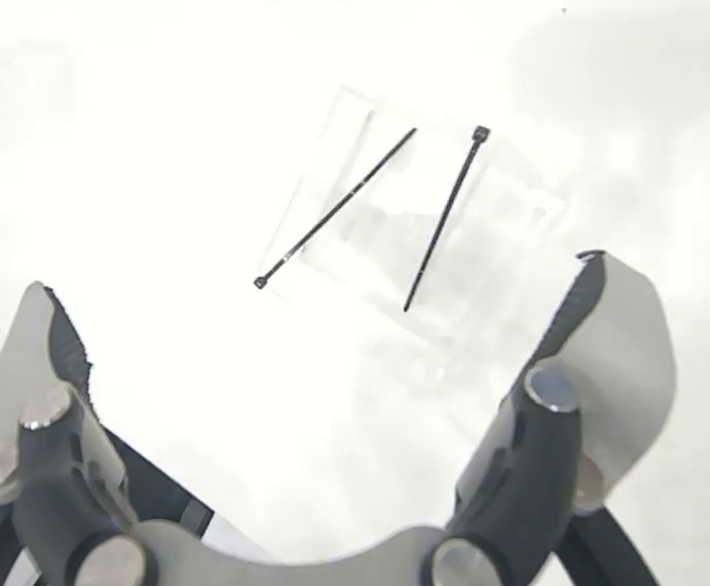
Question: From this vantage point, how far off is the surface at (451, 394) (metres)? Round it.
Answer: 0.24 metres

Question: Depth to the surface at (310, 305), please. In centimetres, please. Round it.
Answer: 25 centimetres

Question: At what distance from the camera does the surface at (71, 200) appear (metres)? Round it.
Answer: 0.28 metres

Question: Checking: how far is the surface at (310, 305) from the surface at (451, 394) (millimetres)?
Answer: 82 millimetres

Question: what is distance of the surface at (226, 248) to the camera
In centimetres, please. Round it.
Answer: 25 centimetres

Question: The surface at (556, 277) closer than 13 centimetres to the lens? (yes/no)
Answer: no

